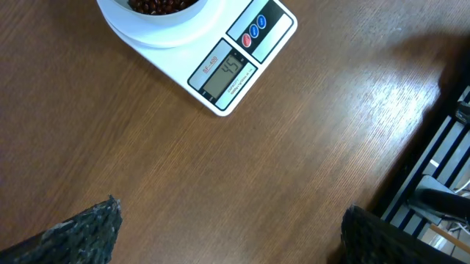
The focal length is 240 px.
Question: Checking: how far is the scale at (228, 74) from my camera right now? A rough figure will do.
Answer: About 28 centimetres.

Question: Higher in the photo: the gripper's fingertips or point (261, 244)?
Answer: The gripper's fingertips.

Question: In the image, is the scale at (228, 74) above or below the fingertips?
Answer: Above.

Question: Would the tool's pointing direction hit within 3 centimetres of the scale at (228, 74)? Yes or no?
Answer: Yes.

